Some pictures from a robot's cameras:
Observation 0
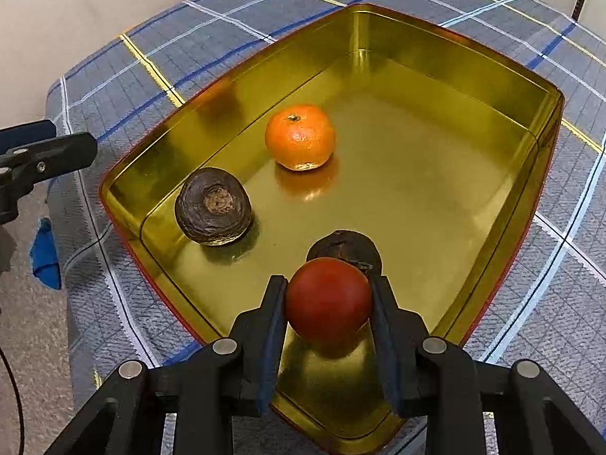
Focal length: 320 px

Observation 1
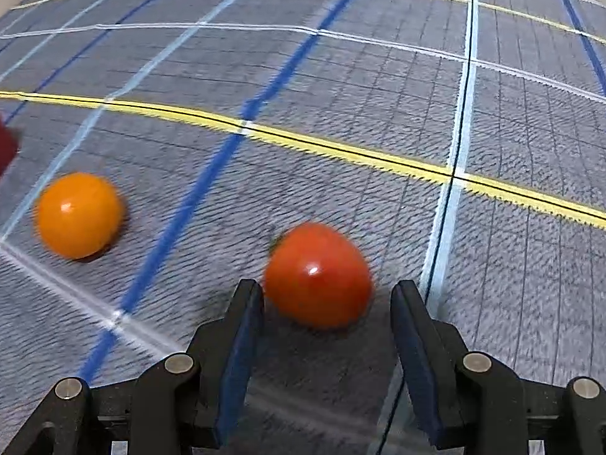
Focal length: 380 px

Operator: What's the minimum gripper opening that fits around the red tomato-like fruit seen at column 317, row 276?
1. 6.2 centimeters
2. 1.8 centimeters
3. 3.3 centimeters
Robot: 3
